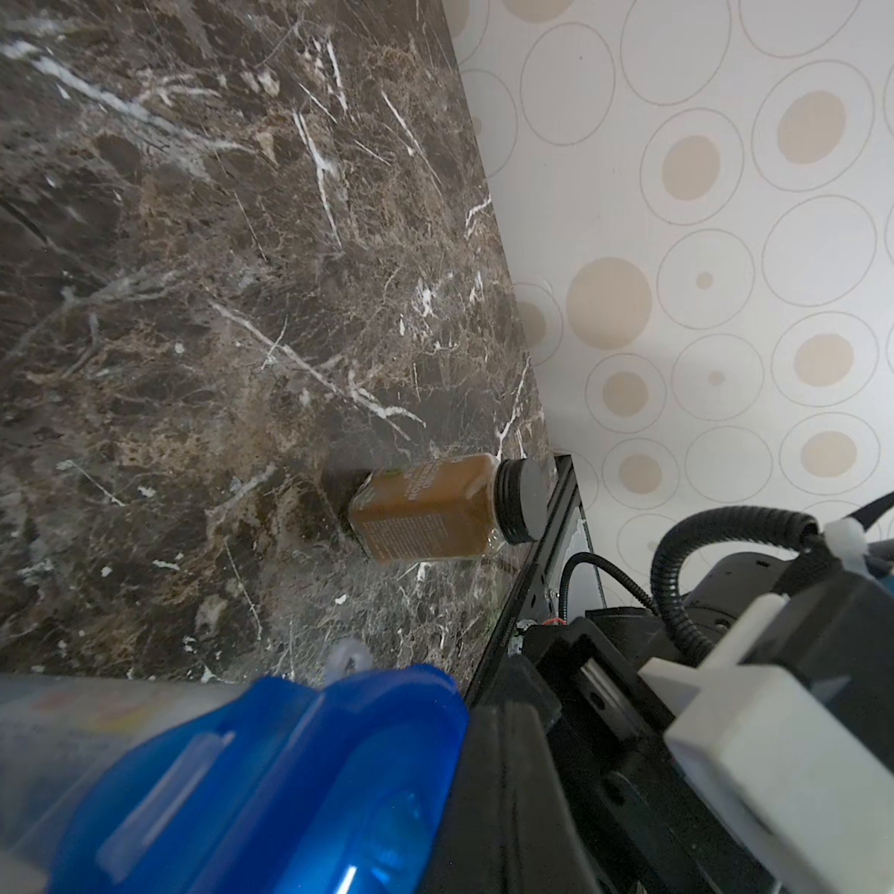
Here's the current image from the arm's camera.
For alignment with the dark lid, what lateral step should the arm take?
0.012 m to the right

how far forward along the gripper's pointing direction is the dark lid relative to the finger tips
~0.152 m

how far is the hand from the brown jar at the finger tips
~0.166 m

